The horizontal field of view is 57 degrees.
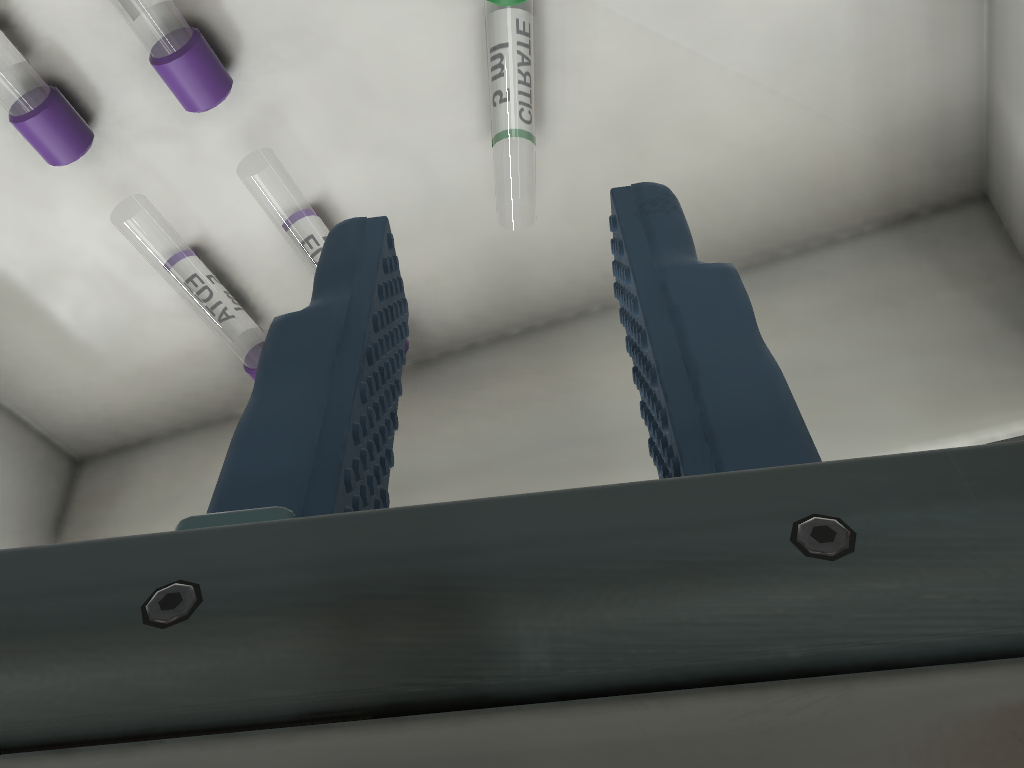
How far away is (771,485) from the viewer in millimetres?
76

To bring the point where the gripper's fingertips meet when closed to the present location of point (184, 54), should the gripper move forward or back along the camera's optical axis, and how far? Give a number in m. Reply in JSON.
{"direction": "forward", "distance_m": 0.086}

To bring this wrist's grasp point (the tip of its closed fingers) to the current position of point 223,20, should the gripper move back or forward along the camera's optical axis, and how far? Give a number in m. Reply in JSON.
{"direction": "forward", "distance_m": 0.094}

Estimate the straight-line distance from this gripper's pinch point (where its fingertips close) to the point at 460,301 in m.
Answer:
0.183

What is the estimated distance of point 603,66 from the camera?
272 mm

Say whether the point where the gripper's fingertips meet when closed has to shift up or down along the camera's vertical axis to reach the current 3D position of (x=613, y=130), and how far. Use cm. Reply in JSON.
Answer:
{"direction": "up", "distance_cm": 5.5}

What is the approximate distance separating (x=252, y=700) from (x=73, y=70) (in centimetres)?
25.3

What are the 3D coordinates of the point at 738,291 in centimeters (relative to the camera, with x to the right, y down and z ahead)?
(3.0, -1.2, 12.4)

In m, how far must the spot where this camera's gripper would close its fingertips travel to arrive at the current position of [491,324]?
0.193

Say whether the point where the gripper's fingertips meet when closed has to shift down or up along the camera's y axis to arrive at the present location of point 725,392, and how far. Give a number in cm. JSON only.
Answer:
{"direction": "down", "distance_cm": 2.4}

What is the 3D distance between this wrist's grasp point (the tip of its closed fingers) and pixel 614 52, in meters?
0.132

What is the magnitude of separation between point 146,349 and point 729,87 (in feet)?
0.755

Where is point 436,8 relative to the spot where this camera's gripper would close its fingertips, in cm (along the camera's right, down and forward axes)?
(-1.9, -8.0, 9.4)

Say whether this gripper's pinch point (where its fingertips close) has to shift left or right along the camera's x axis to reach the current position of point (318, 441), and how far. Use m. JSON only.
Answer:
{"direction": "left", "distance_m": 0.021}

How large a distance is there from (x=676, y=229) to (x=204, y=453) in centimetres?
29.0

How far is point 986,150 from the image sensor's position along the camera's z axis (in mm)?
301

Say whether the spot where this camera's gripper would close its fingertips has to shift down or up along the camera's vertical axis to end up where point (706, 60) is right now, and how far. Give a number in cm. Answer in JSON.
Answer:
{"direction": "up", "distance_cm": 7.1}

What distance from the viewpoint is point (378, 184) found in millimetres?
302

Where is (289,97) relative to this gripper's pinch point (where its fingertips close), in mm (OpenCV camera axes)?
(-64, -61, 114)

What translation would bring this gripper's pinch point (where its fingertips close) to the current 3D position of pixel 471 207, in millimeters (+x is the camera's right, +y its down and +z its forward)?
(-12, -36, 149)
